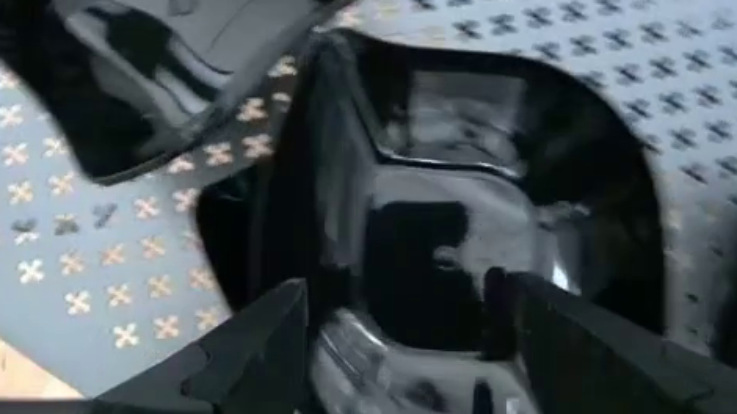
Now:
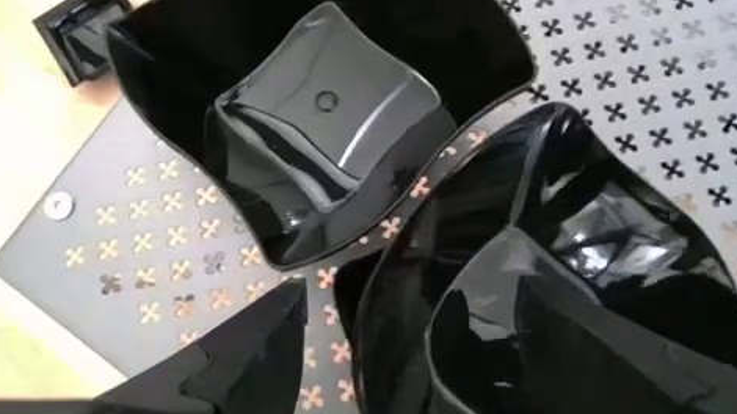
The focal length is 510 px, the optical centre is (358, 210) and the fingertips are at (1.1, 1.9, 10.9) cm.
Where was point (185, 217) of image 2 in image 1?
[25, 133]
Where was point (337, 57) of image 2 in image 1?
out of view
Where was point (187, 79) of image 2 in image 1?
out of view
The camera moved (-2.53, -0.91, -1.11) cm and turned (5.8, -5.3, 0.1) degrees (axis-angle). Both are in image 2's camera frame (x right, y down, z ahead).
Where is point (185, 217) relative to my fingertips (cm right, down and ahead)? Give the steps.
In image 1: (25, 133)
Lens distortion: small
With the camera's turn undone = (25, 133) rotated by (-5.8, 5.3, -0.1) degrees = (91, 188)
Disparity in x = 91 − 185 = -94 px
Pixels from centre = 91 − 358 = -267 px
Depth = (focal length × move right − pixels from centre × move ahead) ÷ disparity = (510 × (-2.53) − (-267) × (-1.11)) ÷ (-94) = (-1290.3 − 296.37) ÷ (-94) = -1586.67 ÷ (-94) = 16.9 cm
Right of the camera = (x − centre x) × depth ÷ focal length = (185 − 358) × 16.9 ÷ 510 = -5.7 cm
Down from the camera = (y − centre y) × depth ÷ focal length = (217 − 210) × 16.9 ÷ 510 = 0.2 cm
From the fingertips = (right, down, depth) − fingertips = (-5.7, 0.2, 16.9) − (1.1, 1.9, 10.9) = (-6.8, -1.7, 6.0) cm
If I closed now, would that point be between the fingertips? no
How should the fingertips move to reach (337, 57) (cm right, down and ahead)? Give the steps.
In image 1: out of view, so can't triangulate
Estimated depth ≈ 16.6 cm
Right of the camera = (x − centre x) × depth ÷ focal length = (337 − 358) × 16.6 ÷ 510 = -0.7 cm
Down from the camera = (y − centre y) × depth ÷ focal length = (57 − 210) × 16.6 ÷ 510 = -5.0 cm
From the fingertips = (right, down, depth) − fingertips = (-0.7, -5.0, 16.6) − (1.1, 1.9, 10.9) = (-1.8, -6.9, 5.7) cm
If I closed now, would that point be between the fingertips? no
